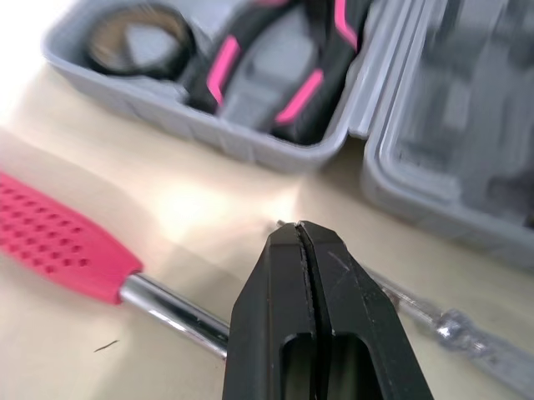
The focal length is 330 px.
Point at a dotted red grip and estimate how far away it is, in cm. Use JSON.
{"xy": [54, 241], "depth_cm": 10.0}
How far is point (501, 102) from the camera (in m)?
0.131
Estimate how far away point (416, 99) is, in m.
0.123
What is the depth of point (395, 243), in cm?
10.9
